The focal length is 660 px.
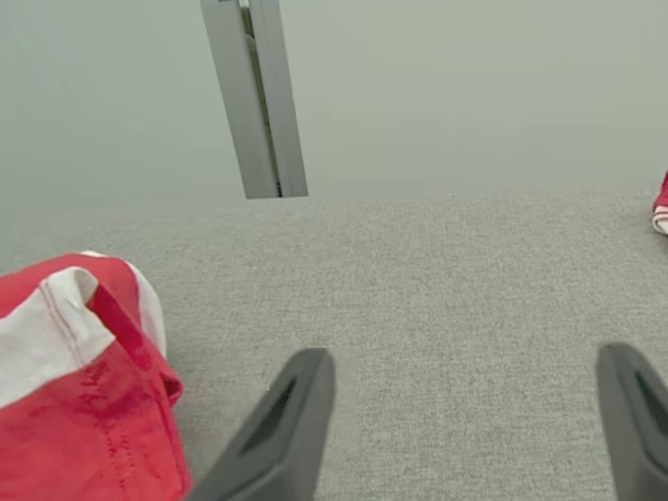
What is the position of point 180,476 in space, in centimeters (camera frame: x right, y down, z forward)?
(-4.9, 7.3, 21.5)

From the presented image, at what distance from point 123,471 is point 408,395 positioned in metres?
0.111

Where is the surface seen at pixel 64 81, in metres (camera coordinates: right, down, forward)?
(-0.289, -0.181, 0.788)

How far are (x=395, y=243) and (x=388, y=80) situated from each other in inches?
15.61

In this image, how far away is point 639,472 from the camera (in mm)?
75

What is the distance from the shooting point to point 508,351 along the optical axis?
287mm

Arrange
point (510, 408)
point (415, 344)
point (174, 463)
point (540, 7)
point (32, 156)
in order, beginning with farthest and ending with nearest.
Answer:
point (32, 156), point (540, 7), point (415, 344), point (510, 408), point (174, 463)

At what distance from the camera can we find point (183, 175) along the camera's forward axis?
82.3 centimetres

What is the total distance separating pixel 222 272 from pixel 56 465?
176 millimetres

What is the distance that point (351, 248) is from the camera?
393mm

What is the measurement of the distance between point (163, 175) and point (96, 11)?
0.183 m

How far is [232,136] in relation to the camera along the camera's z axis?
0.798 m

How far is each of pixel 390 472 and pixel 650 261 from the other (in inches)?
7.95

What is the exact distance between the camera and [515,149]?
0.763 metres

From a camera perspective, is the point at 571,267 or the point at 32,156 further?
the point at 32,156

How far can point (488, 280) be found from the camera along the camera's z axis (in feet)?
1.125

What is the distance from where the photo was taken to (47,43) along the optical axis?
771 millimetres

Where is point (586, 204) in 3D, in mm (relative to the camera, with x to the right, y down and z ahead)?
(170, -31, 430)

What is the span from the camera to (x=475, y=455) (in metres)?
0.236

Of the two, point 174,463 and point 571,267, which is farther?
point 571,267

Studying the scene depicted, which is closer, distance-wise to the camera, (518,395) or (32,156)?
(518,395)

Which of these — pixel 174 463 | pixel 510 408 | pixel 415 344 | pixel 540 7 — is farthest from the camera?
pixel 540 7

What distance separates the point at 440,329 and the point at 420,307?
0.022m
